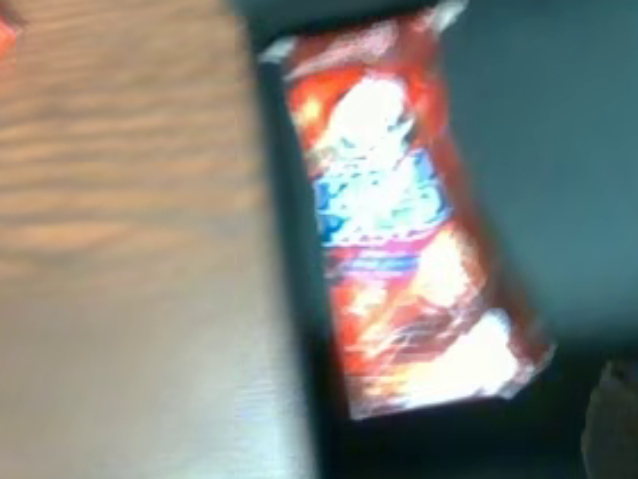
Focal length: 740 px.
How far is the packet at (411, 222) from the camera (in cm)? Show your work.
Real span ≈ 13.8 cm
Opposite edges: (363, 27), (455, 399)
Apparent span = √((455 - 363)² + (399 - 27)²) = 383 px
Distance from the camera = focal length × real span / apparent span = 740 × 13.8 / 383 = 26.7 cm
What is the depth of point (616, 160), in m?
0.306
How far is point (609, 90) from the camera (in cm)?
30.9
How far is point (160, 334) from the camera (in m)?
0.335
